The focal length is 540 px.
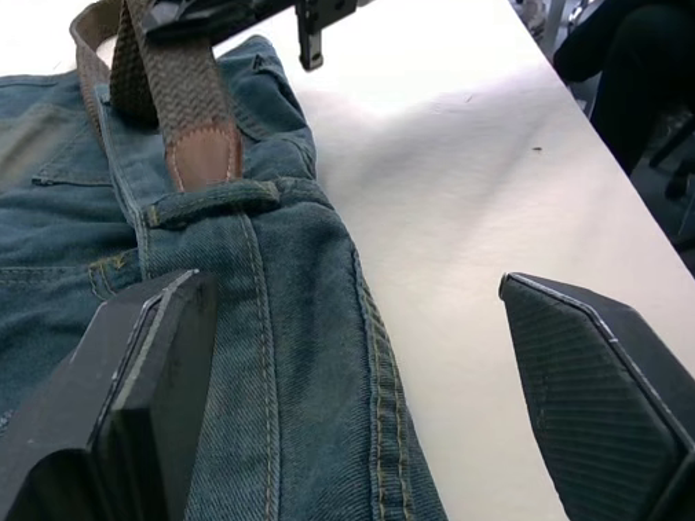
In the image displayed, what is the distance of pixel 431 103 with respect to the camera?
34.7 cm

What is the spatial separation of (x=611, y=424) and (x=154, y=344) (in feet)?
0.19

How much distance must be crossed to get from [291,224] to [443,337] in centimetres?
7.7

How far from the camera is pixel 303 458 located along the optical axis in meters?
0.17

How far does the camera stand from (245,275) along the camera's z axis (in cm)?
20.9

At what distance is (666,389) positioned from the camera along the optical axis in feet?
0.21

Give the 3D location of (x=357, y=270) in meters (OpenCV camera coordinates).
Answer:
(0.003, 0.004, 0.217)

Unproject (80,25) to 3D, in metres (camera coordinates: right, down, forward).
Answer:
(-0.204, -0.180, 0.406)

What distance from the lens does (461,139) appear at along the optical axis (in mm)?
316

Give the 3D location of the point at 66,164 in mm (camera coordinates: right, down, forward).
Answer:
(-164, -56, 307)

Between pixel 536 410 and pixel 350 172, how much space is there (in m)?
0.22

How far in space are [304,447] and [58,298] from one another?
13.2 cm

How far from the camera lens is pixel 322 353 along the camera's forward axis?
193 mm

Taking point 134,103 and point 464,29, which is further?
point 464,29

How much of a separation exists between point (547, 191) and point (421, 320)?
0.366 feet

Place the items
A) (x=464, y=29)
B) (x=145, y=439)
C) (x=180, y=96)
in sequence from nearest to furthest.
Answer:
(x=145, y=439) → (x=180, y=96) → (x=464, y=29)

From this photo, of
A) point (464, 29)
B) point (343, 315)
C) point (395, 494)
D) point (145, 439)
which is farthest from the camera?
point (464, 29)

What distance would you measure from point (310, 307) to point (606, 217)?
0.15 meters

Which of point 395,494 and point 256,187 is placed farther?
point 256,187

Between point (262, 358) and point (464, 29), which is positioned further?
point (464, 29)

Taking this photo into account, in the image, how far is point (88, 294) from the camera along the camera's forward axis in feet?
0.74

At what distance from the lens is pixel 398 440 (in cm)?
16.6

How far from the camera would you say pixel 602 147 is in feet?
0.99
